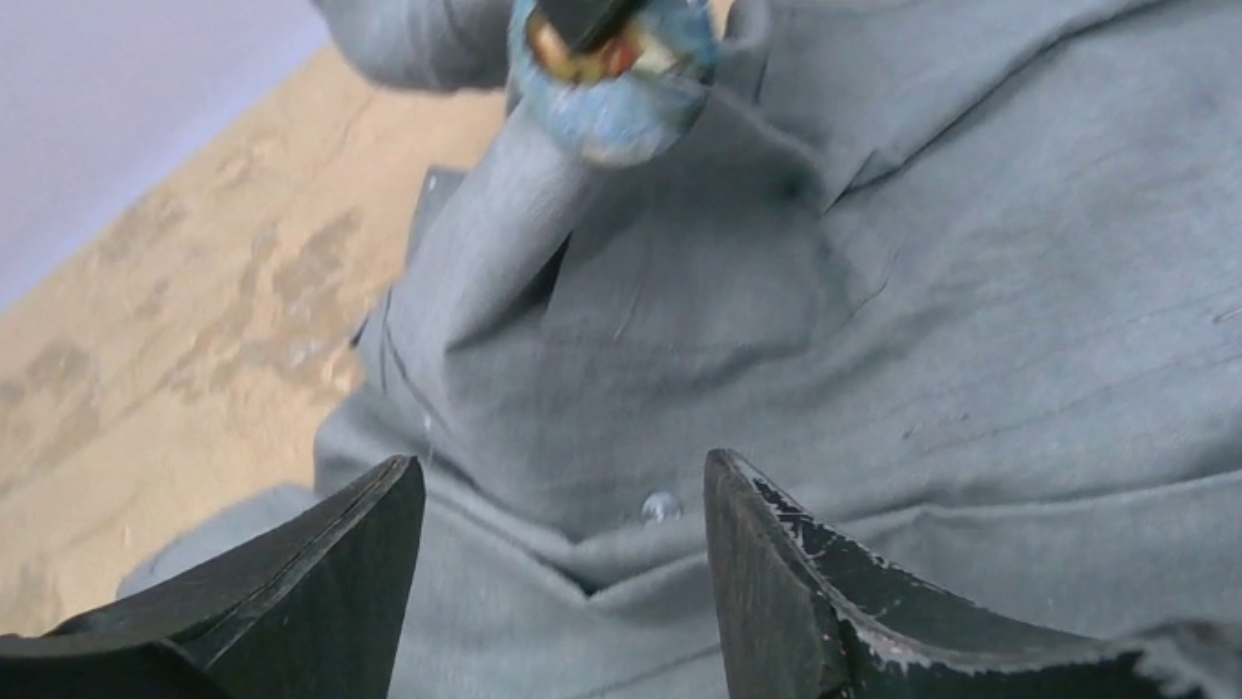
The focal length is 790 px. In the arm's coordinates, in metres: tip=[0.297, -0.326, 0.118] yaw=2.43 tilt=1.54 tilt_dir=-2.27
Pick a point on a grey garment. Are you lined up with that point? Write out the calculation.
Grey garment: at (971, 281)
Spot straight below the gripper: (692, 625)
Gap right in the image ≈ 0.097 m
Gap up in the image ≈ 0.094 m
Image right, in the arm's axes = (cos(yaw), sin(yaw)) = (cos(2.43), sin(2.43)) = (-0.757, 0.653)
Image up, in the arm's axes = (-sin(yaw), cos(yaw)) = (-0.653, -0.757)
Move = gap right · image right + gap up · image up = 0.097 · (-0.757, 0.653) + 0.094 · (-0.653, -0.757) = (-0.135, -0.008) m
New position = tip + move = (0.297, -0.326) + (-0.135, -0.008) = (0.162, -0.334) m
Length of the move = √((-0.135)² + (-0.008)²) = 0.135 m
Lined up (within 0.02 m)? 0.135 ≥ 0.02, so no
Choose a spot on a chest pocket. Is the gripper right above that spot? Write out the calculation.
Chest pocket: at (777, 287)
Spot straight below the gripper: (692, 625)
Gap right in the image ≈ 0.039 m
Gap up in the image ≈ 0.100 m
Image right, in the arm's axes = (cos(yaw), sin(yaw)) = (cos(2.43), sin(2.43)) = (-0.757, 0.653)
Image up, in the arm's axes = (-sin(yaw), cos(yaw)) = (-0.653, -0.757)
Move = gap right · image right + gap up · image up = 0.039 · (-0.757, 0.653) + 0.100 · (-0.653, -0.757) = (-0.095, -0.050) m
New position = tip + move = (0.297, -0.326) + (-0.095, -0.050) = (0.202, -0.376) m
Length of the move = √((-0.095)² + (-0.050)²) = 0.107 m
Lined up (within 0.02 m)? 0.107 ≥ 0.02, so no
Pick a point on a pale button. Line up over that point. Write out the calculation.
Pale button: at (659, 510)
Spot straight below the gripper: (692, 625)
Gap right in the image ≈ -0.007 m
Gap up in the image ≈ 0.034 m
Image right, in the arm's axes = (cos(yaw), sin(yaw)) = (cos(2.43), sin(2.43)) = (-0.757, 0.653)
Image up, in the arm's axes = (-sin(yaw), cos(yaw)) = (-0.653, -0.757)
Move = gap right · image right + gap up · image up = -0.007 · (-0.757, 0.653) + 0.034 · (-0.653, -0.757) = (-0.017, -0.030) m
New position = tip + move = (0.297, -0.326) + (-0.017, -0.030) = (0.280, -0.356) m
Length of the move = √((-0.017)² + (-0.030)²) = 0.034 m
Lined up before moving (within 0.02 m)? 0.034 ≥ 0.02, so no
